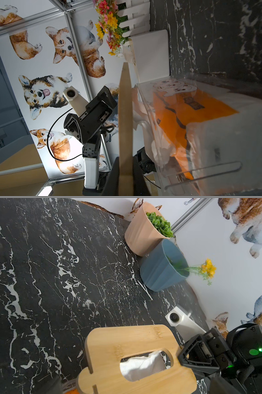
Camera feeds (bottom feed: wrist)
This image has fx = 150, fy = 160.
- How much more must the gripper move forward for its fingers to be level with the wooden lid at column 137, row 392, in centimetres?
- Around 4.9 centimetres forward.
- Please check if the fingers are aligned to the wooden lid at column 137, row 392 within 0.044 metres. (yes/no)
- No
